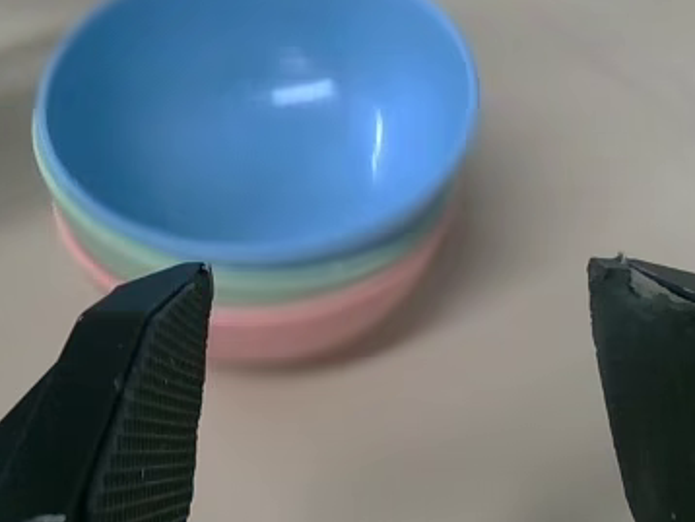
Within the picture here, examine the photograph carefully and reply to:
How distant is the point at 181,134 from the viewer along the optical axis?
0.280 m

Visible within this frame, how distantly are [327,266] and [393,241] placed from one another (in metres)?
0.022

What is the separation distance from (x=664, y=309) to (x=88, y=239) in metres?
0.178

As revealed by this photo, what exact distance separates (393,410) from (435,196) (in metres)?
0.074

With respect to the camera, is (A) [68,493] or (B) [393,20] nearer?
(A) [68,493]

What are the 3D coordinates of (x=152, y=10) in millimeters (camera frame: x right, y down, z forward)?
(-69, -88, 261)

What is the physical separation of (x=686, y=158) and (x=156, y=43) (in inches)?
9.23

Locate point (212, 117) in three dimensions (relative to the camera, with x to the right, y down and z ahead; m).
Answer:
(-0.051, -0.055, 0.287)

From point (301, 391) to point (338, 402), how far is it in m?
0.013

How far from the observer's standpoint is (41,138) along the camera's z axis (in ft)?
0.722

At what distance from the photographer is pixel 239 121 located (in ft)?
0.954

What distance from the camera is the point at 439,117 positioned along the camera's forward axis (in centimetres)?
26.2

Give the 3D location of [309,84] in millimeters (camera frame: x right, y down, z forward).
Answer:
(-15, -69, 292)

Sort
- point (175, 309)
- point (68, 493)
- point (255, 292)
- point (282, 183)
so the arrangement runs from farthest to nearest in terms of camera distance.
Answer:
point (282, 183), point (255, 292), point (175, 309), point (68, 493)

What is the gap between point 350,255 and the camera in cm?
20.4

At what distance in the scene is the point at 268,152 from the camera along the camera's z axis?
0.958ft

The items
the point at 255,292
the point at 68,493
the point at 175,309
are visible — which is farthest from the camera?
the point at 255,292

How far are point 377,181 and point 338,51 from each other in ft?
0.171

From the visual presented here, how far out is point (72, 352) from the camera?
7.3 centimetres

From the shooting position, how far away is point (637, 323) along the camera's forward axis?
8.9cm

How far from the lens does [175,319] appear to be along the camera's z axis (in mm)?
84

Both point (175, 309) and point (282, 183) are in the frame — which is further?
point (282, 183)

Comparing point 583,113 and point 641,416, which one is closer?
point 641,416
